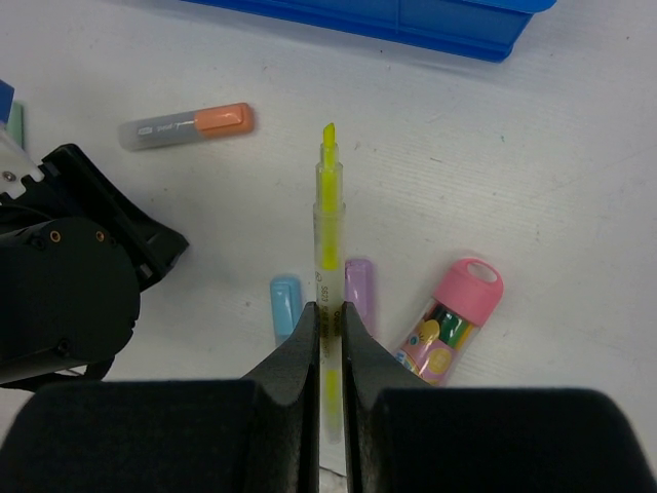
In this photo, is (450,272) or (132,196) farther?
(132,196)

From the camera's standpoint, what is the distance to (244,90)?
1.099 ft

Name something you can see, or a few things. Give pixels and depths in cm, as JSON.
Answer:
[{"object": "blue tray", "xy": [441, 31], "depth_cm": 28.8}, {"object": "uncapped yellow marker", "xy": [329, 206], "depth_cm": 11.6}]

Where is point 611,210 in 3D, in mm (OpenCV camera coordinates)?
(206, -32, 300)

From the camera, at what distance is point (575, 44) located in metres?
0.30

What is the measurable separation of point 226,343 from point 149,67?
248mm

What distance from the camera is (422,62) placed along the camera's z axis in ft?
1.03

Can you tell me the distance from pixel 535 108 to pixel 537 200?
0.07 metres

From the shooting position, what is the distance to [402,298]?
325 mm

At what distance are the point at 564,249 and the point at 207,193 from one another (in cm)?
29.0

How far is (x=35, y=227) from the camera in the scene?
0.471 ft

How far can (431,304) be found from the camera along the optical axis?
0.967ft

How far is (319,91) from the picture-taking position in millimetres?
326

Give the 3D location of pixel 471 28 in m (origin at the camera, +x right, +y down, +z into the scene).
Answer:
(0.092, -0.153, 0.272)

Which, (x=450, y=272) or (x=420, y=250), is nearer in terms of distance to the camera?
(x=450, y=272)

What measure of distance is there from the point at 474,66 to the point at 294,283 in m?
0.22

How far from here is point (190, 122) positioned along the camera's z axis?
1.074 feet

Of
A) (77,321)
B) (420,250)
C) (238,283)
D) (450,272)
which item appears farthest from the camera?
(238,283)
